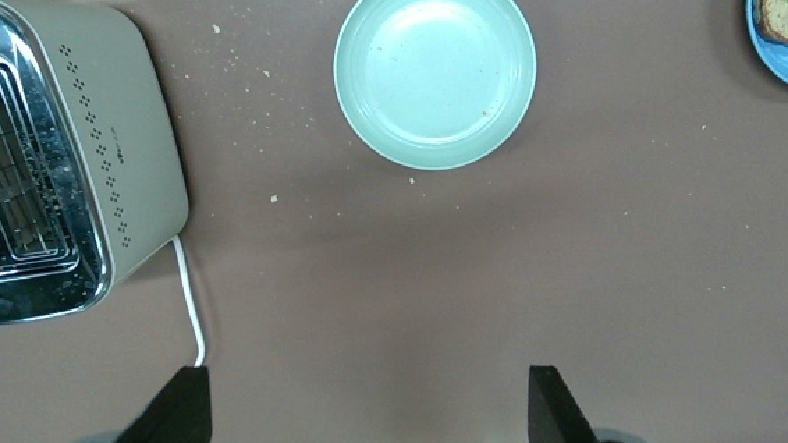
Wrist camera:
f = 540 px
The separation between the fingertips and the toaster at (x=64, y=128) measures 342 millimetres.
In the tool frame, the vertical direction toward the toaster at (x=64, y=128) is up.
